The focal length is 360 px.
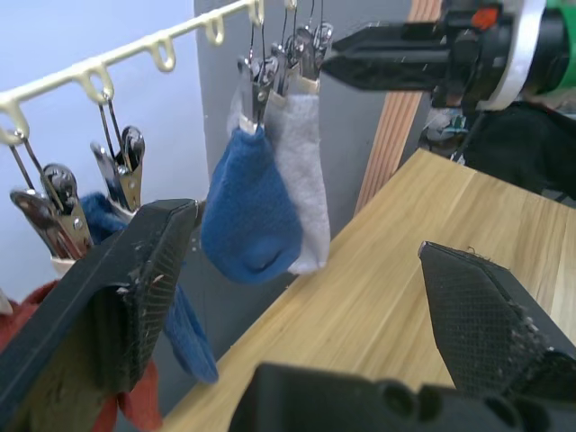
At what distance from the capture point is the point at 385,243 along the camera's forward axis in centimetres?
45.4

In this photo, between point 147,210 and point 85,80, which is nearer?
point 147,210

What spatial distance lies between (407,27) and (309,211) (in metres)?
0.14

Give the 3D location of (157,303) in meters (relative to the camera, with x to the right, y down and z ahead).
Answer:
(-0.028, 0.019, 0.075)

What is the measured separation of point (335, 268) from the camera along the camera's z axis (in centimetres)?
41.6

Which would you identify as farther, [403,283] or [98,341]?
[403,283]

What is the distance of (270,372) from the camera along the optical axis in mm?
54

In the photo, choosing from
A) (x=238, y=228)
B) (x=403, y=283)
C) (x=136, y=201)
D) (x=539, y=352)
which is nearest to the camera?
(x=539, y=352)

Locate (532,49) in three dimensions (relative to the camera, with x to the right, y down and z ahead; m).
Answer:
(0.127, -0.086, 0.183)

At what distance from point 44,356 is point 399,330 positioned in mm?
352

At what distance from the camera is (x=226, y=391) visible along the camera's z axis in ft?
1.01

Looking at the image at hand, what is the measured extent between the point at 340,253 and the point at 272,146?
21.9 centimetres

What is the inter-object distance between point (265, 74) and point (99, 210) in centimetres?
12.0

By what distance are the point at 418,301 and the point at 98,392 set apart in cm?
37.4

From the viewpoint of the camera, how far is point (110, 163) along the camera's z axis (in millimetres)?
158

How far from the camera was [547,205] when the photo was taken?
553 millimetres

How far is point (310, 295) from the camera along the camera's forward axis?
385 millimetres

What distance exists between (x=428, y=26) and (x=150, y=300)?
0.21 metres

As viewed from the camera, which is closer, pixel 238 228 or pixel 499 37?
pixel 499 37

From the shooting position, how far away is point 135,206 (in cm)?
18.5

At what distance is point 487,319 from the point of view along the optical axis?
0.08m

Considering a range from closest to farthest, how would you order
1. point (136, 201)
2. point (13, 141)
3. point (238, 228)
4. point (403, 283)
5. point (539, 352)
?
point (539, 352) → point (13, 141) → point (136, 201) → point (238, 228) → point (403, 283)

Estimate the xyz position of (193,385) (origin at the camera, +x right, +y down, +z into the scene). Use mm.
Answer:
(-84, 150, 310)
